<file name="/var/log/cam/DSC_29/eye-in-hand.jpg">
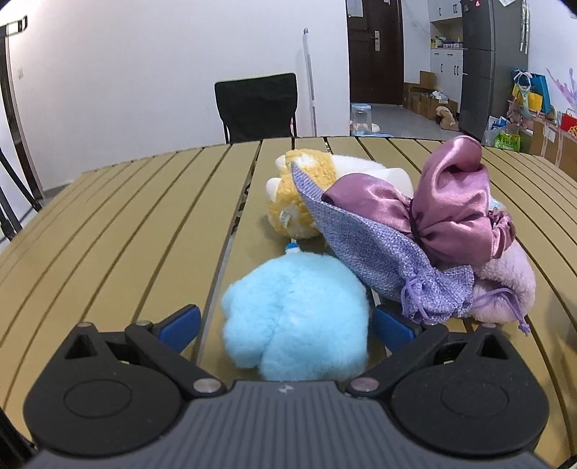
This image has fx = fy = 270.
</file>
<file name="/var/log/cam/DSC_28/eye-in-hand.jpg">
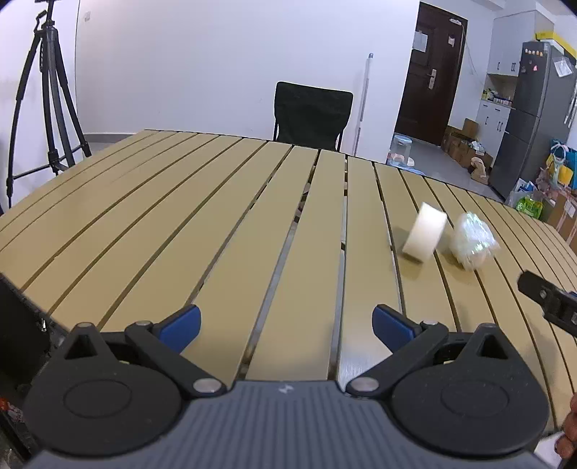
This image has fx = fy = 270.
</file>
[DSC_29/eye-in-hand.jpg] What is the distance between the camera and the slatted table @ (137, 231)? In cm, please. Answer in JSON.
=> {"estimate_cm": 27.3}
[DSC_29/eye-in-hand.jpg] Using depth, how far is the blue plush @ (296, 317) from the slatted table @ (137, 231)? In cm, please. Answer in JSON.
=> {"estimate_cm": 23.5}
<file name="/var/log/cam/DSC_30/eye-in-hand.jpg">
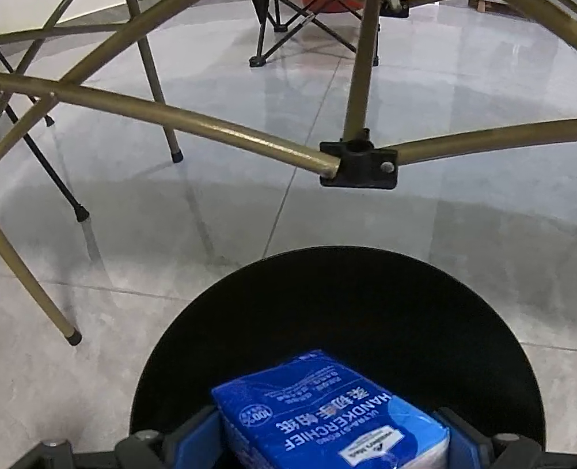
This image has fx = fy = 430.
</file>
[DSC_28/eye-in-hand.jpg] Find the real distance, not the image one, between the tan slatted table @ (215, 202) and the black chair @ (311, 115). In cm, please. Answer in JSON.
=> {"estimate_cm": 100.7}
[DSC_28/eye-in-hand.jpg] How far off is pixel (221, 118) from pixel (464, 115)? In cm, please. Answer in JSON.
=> {"estimate_cm": 359.6}
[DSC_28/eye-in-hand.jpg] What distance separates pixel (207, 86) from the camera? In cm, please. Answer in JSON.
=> {"estimate_cm": 158.2}
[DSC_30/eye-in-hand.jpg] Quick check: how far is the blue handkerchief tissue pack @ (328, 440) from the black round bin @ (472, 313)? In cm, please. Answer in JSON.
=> {"estimate_cm": 16.3}
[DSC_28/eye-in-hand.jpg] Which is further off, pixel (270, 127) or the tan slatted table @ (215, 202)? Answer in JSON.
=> {"estimate": "pixel (270, 127)"}
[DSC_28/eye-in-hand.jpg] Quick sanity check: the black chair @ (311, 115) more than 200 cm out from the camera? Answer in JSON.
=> {"estimate": false}
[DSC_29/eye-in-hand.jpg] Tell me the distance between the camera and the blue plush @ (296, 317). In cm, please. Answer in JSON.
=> {"estimate_cm": 12.3}
